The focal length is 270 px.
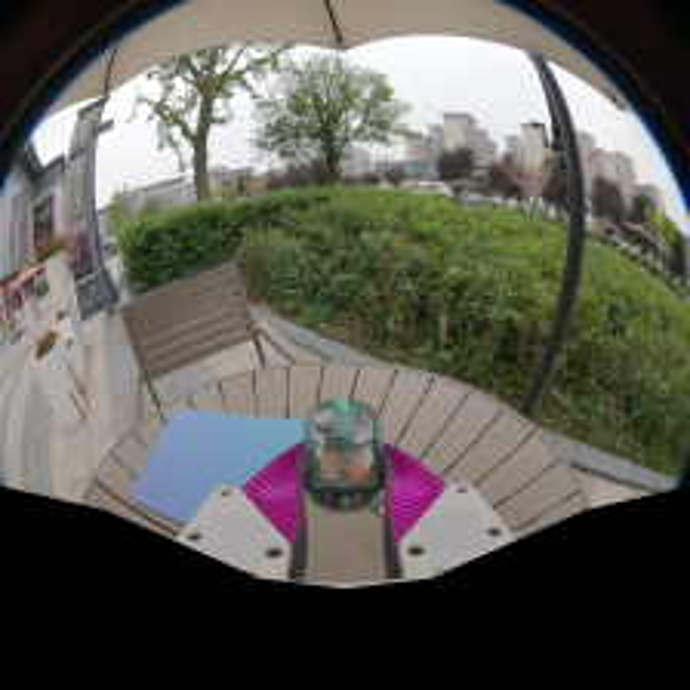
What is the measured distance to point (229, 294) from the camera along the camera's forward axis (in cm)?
92.0

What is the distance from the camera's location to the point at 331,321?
223.0cm

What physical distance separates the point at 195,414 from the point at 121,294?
3.482m

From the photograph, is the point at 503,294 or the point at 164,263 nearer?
the point at 503,294

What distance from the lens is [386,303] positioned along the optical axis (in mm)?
1851

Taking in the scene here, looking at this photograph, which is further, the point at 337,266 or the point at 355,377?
the point at 337,266

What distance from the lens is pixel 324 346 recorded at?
1922 millimetres

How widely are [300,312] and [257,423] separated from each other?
6.395 ft

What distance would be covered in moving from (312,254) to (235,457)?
2.207 meters

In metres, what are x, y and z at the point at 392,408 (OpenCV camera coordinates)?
(0.078, 0.105, 0.430)

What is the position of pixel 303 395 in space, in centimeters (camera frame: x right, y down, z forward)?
(-7.4, 9.2, 47.0)

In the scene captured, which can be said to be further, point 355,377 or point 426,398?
point 355,377

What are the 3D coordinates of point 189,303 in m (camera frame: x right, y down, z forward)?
(-0.555, -0.145, 0.838)

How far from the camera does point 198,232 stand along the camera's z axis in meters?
2.676

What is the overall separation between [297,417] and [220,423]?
0.134m

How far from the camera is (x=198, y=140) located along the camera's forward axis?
3.033 metres

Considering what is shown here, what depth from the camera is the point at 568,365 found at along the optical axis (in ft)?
3.592

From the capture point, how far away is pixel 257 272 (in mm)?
2566

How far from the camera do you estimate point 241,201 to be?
3068 millimetres

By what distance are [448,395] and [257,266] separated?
2.518m

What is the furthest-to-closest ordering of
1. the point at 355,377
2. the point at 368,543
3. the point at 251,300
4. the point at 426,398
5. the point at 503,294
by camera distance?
the point at 251,300, the point at 503,294, the point at 355,377, the point at 426,398, the point at 368,543

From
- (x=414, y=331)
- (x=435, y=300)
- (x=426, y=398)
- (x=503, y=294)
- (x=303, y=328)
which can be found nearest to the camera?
(x=426, y=398)

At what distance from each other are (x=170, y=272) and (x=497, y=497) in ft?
11.087
